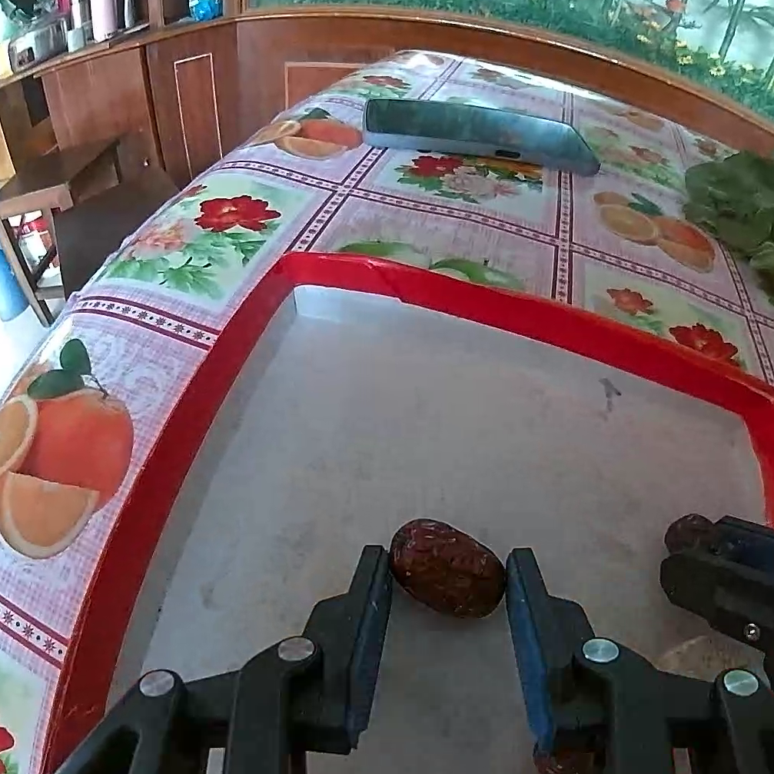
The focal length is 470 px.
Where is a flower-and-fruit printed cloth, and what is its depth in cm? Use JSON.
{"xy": [208, 226], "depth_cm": 18.8}
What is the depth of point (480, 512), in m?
0.14
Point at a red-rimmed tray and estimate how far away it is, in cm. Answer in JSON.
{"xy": [531, 314], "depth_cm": 15.7}
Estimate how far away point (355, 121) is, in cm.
27.2
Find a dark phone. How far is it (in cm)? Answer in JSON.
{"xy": [477, 134], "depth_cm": 26.9}
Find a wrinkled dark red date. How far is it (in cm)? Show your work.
Location: (446, 568)
Opposite edges: (392, 540), (500, 599)
Apparent span = sqrt((500 - 392)^2 + (599 - 540)^2) = 123 px
Real span ≈ 3.1 cm
Depth = focal length * real span / apparent span = 470 * 3.1 / 123 = 11.8 cm
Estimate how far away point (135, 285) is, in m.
0.16
